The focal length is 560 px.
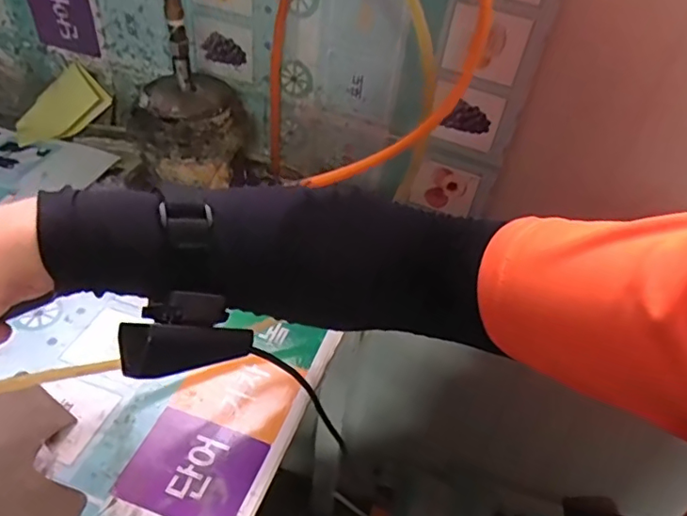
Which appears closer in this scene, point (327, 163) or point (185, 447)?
point (185, 447)

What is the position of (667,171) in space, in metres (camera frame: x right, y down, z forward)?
(0.322, -0.086, 0.554)

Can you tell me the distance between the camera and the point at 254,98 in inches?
23.60

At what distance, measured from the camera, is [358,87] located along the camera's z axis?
548mm

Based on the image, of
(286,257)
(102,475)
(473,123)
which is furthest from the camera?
(473,123)

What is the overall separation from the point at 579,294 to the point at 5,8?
704mm

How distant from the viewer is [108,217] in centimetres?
27.9

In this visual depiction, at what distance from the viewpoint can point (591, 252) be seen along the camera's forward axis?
0.271 m

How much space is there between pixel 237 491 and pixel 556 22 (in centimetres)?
42.7

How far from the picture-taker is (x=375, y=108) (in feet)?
1.819

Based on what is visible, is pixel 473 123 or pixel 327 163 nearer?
pixel 473 123

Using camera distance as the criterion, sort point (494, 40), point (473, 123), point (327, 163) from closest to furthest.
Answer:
point (494, 40) < point (473, 123) < point (327, 163)

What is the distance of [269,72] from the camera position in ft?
1.881

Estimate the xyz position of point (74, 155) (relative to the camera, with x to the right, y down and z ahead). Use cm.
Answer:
(-30.2, -11.5, 62.7)

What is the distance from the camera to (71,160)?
622mm

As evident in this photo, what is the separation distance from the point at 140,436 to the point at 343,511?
0.772 meters

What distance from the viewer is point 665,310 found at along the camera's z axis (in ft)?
0.776

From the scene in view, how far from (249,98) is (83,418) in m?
0.360

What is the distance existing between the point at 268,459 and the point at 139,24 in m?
0.472

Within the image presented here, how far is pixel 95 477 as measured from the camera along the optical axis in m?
0.374

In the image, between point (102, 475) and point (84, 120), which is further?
point (84, 120)

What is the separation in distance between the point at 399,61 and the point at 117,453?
0.402 meters

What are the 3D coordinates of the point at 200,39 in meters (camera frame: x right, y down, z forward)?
(-0.148, -0.227, 0.579)
